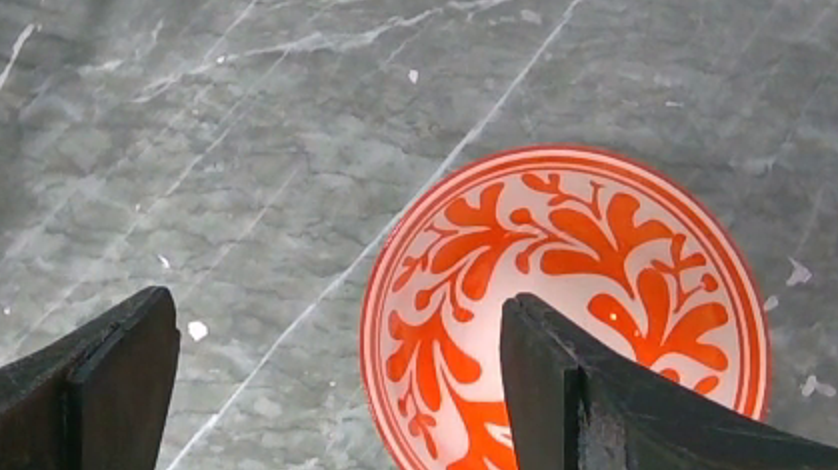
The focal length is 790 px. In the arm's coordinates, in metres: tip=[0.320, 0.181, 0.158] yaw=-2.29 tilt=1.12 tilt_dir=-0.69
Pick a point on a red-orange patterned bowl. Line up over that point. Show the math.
Red-orange patterned bowl: at (577, 227)
Going straight down, the gripper lands at: (373, 335)
Error right in the image ≈ 0.064 m
Error up in the image ≈ 0.038 m
Image right, in the arm's axes = (cos(yaw), sin(yaw)) = (cos(-2.29), sin(-2.29)) = (-0.659, -0.752)
Image up, in the arm's axes = (-sin(yaw), cos(yaw)) = (0.752, -0.659)
Move = error right × image right + error up × image up = 0.064 × (-0.659, -0.752) + 0.038 × (0.752, -0.659) = (-0.014, -0.073) m
New position = tip + move = (0.320, 0.181) + (-0.014, -0.073) = (0.306, 0.108) m
Distance to move = √((-0.014)² + (-0.073)²) = 0.074 m
Lined up to begin with (within 0.02 m)? 0.074 ≥ 0.02, so no
